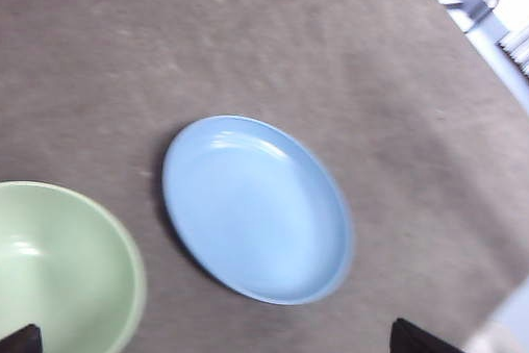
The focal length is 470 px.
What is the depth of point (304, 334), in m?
0.433
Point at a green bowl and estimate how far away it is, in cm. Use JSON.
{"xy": [9, 256], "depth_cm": 35.4}
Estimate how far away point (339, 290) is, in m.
0.479
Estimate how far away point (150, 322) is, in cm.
37.6
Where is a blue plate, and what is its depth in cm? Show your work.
Pixel: (255, 207)
Endpoints: (180, 133), (335, 288)
Span in the image = √((335 − 180)² + (288 − 133)²) = 219 px
Real span ≈ 20.7 cm
Distance = focal length × real span / span in the image = 470 × 20.7 / 219 = 44.4 cm
